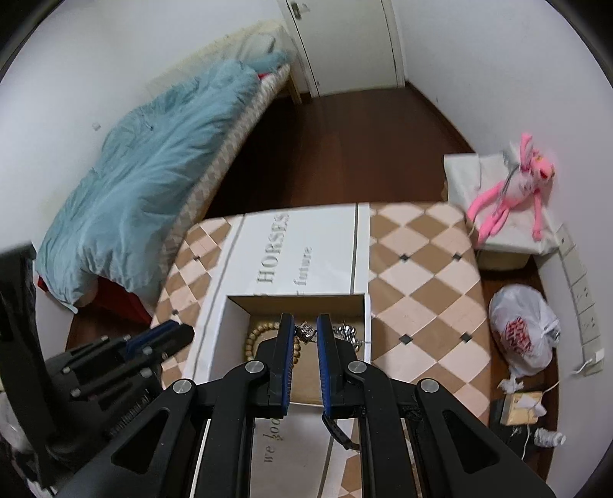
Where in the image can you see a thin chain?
(305, 331)

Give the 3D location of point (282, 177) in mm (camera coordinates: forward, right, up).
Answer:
(1276, -122, 468)

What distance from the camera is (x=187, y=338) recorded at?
16.5 cm

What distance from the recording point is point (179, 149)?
56.5cm

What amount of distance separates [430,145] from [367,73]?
46.88 inches

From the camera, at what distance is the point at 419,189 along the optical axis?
97.4 cm

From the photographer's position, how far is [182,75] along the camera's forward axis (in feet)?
4.860

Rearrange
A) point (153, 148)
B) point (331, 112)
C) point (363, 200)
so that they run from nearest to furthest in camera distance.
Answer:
point (153, 148) → point (363, 200) → point (331, 112)

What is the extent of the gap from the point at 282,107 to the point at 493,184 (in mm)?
2041

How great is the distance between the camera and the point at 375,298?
308mm

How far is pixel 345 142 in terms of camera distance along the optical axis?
1.321 m

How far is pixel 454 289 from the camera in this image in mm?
277

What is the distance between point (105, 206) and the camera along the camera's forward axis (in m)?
0.414

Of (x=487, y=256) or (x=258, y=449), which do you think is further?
(x=487, y=256)

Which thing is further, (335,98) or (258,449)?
(335,98)

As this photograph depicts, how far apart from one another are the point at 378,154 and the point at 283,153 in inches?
24.00

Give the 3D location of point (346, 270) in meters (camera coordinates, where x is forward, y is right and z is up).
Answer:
(0.344, 0.061, -0.014)

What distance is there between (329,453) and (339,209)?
379 millimetres
